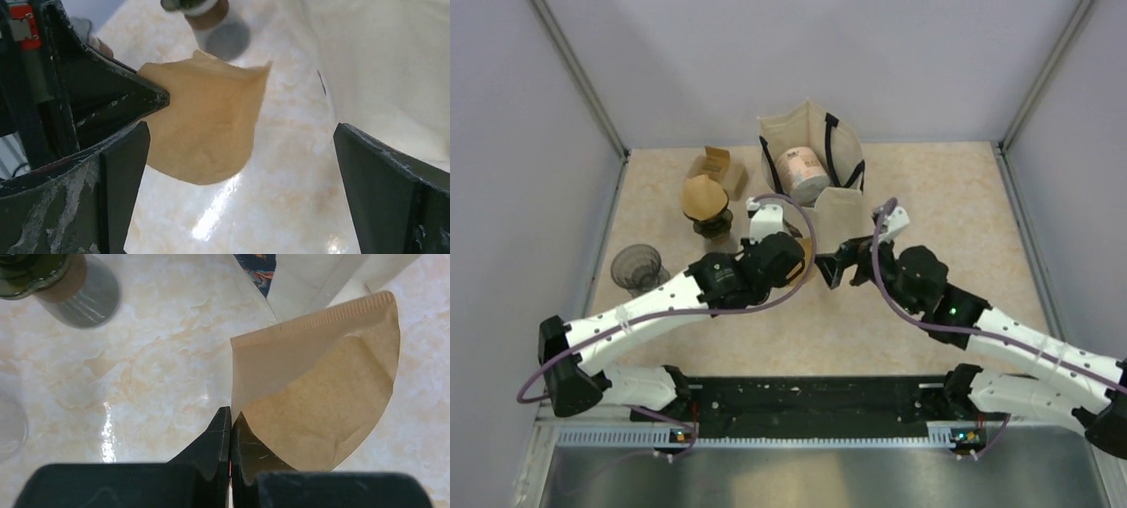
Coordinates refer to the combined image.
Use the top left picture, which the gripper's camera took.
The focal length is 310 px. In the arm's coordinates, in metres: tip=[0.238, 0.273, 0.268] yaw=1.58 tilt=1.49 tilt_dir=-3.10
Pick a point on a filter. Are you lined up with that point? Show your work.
Filter: at (206, 117)
Spot straight below the gripper: (321, 230)
Gap right in the picture ~ -0.050 m
Gap up in the picture ~ 0.046 m
Picture right, in the arm's axes = (cos(yaw), sin(yaw)) = (cos(1.58), sin(1.58)) = (-0.009, 1.000)
Picture up, in the arm's axes = (-sin(yaw), cos(yaw)) = (-1.000, -0.009)
Move = gap right * picture right + gap up * picture up = -0.050 * (-0.009, 1.000) + 0.046 * (-1.000, -0.009) = (-0.046, -0.050) m
New position = tip + move = (0.238, 0.273) + (-0.046, -0.050) = (0.192, 0.223) m
Distance to move = sqrt((-0.046)**2 + (-0.050)**2) = 0.068 m
Lined up (within 0.02 m)? 0.068 >= 0.02, so no
